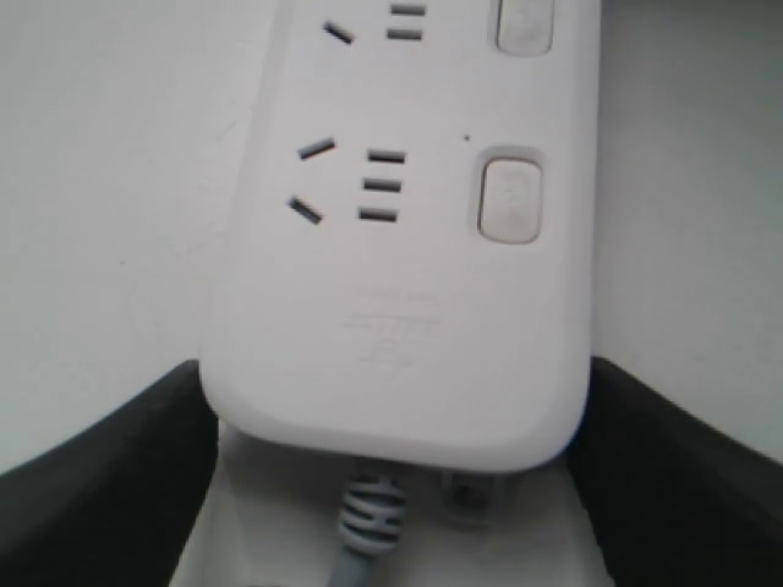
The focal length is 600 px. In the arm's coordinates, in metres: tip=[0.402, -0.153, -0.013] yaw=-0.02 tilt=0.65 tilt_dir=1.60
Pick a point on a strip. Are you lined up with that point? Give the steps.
Strip: pixel (392, 332)
Spot straight below the gripper: (397, 426)
Offset right in the image: about 0.000 m
Offset up in the image: about 0.013 m
Image right, in the arm's axes = (cos(yaw), sin(yaw)) = (cos(-0.02), sin(-0.02)) = (1.000, -0.020)
Image up, in the arm's axes = (-sin(yaw), cos(yaw)) = (0.020, 1.000)
Move = offset right * image right + offset up * image up = 0.000 * (1.000, -0.020) + 0.013 * (0.020, 1.000) = (0.000, 0.013) m
New position = tip + move = (0.402, -0.153) + (0.000, 0.013) = (0.402, -0.140) m
Distance to move = sqrt(0.000^2 + 0.013^2) = 0.013 m
Lined up (within 0.02 m)? 0.013 < 0.02, so yes
